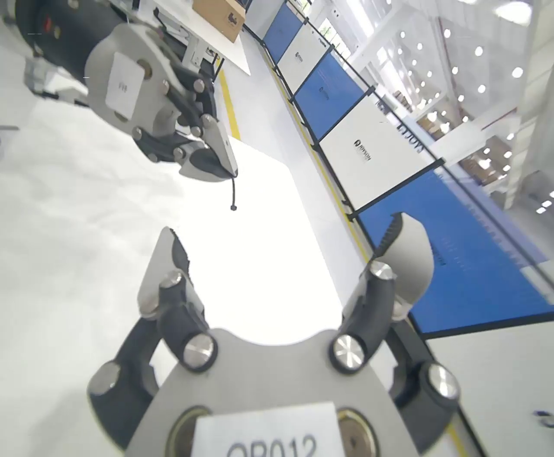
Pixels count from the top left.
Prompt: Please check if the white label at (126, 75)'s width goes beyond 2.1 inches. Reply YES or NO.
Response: NO

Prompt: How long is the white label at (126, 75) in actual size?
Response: 2.0 inches

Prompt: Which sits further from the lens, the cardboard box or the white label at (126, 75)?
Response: The cardboard box

